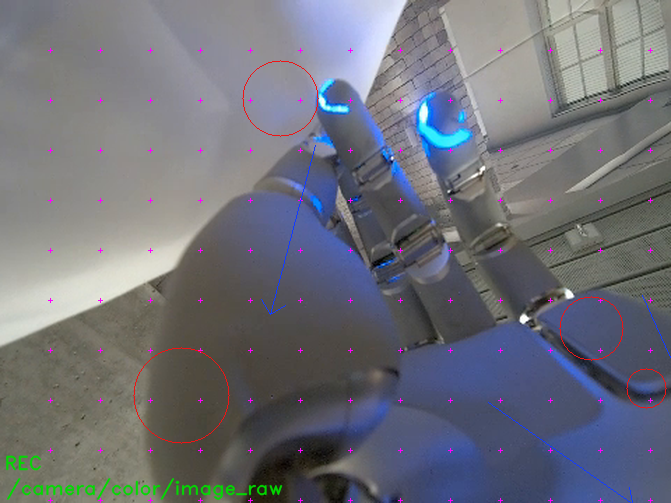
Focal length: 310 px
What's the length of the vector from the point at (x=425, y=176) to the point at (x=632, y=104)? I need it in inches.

15.0

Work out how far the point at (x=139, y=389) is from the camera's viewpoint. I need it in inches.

33.7

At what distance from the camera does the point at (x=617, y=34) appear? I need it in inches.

21.0

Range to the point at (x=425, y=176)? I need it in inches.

27.5

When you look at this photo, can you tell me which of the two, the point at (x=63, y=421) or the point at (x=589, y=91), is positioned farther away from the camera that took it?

point at (x=63, y=421)

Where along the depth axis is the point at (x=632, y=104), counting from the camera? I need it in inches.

22.5

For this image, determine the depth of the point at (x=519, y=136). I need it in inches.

24.7

